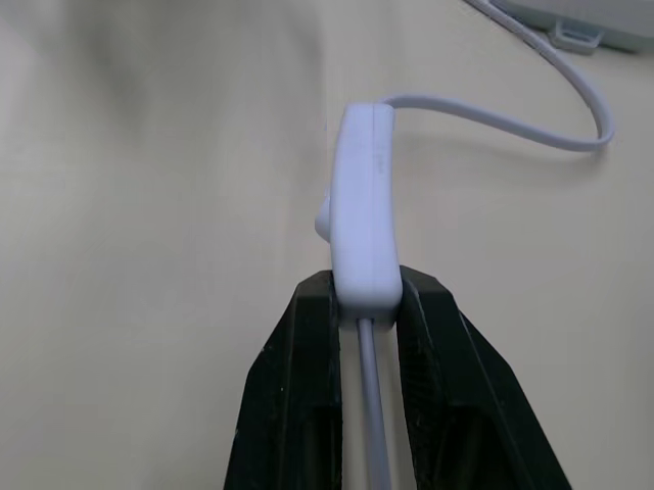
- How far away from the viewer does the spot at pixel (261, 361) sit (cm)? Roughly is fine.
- 7 centimetres.
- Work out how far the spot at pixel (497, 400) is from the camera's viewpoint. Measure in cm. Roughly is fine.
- 6 centimetres.
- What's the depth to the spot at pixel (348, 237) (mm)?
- 84 millimetres.
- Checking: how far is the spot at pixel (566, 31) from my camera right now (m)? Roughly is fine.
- 0.21 metres.
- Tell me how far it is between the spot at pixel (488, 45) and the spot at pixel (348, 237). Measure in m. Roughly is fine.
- 0.17 metres.
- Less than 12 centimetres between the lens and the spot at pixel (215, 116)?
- No.
